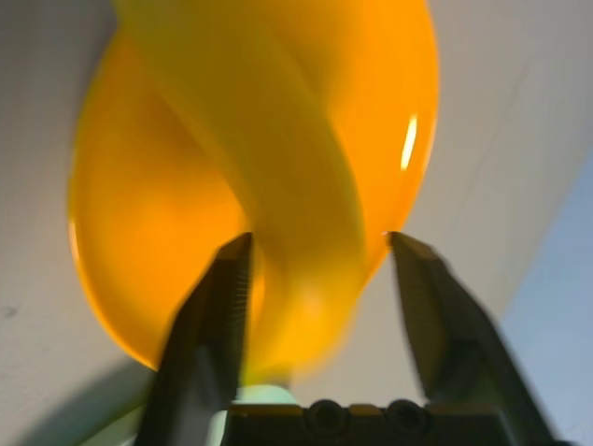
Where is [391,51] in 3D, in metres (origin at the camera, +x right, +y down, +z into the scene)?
(0.042, -0.076, 0.163)

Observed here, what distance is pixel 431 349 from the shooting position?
0.089 m

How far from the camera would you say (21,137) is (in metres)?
0.103

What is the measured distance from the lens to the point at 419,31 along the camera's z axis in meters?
0.166

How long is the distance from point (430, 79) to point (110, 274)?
0.572ft

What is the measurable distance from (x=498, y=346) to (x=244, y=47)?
92 millimetres

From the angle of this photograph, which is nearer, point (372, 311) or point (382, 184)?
point (382, 184)

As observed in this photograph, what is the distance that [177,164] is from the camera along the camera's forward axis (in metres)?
0.135

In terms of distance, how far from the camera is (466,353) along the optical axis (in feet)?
0.273

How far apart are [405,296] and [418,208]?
0.182 meters

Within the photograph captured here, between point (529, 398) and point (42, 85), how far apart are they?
14.0 cm

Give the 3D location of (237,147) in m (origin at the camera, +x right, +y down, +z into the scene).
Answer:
(-0.016, -0.021, 0.100)

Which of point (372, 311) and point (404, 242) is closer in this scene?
point (404, 242)

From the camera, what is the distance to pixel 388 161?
0.658ft

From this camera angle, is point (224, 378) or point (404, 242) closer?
point (224, 378)

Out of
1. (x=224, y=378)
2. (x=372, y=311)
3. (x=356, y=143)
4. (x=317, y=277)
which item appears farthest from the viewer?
(x=372, y=311)

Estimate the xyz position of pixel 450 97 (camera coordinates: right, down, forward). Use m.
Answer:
(0.103, -0.084, 0.246)

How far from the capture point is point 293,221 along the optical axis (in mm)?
107

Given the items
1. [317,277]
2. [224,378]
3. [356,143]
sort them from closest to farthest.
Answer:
[224,378]
[317,277]
[356,143]

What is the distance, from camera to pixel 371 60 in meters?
0.158

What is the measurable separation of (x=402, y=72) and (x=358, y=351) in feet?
0.785

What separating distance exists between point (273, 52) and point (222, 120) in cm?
2.2

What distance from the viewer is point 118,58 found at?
0.361ft
